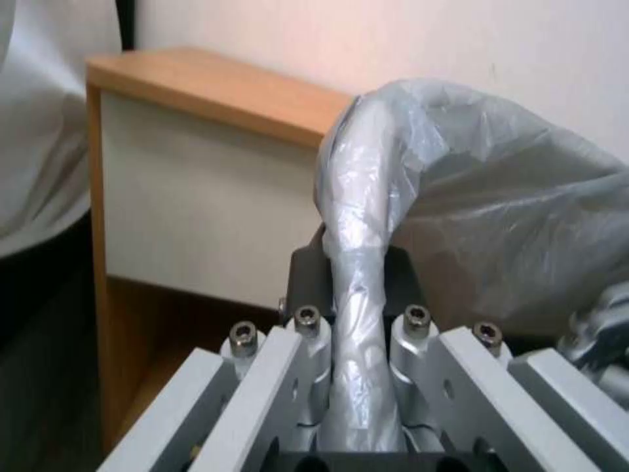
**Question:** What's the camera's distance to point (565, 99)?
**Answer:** Around 63.3 cm.

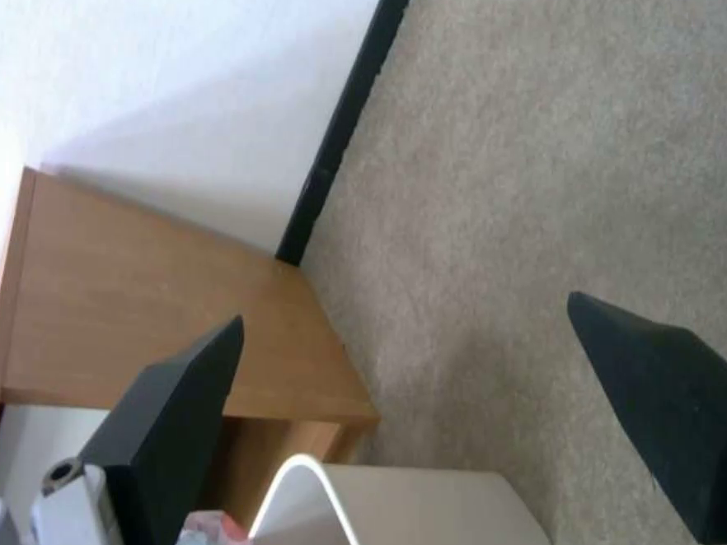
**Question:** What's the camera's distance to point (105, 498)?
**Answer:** Around 7.2 cm.

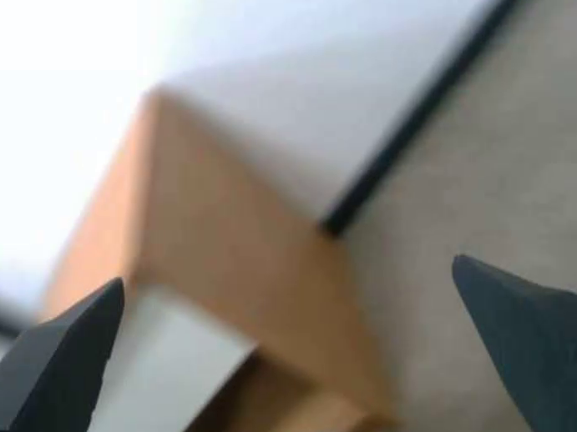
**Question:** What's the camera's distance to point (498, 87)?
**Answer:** Around 71.5 cm.

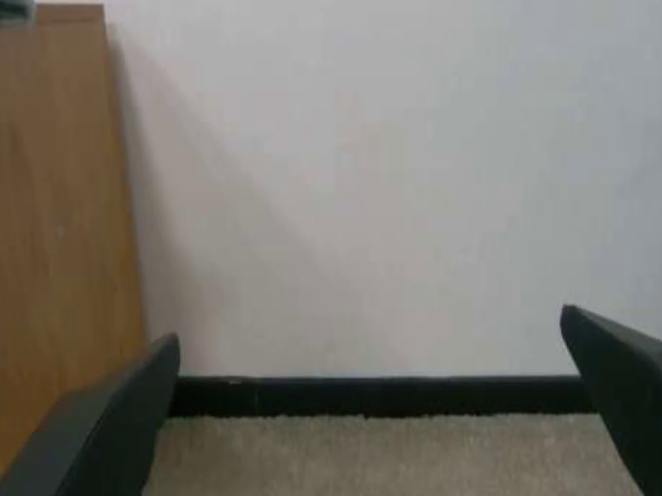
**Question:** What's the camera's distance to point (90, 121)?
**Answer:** Around 53.0 cm.

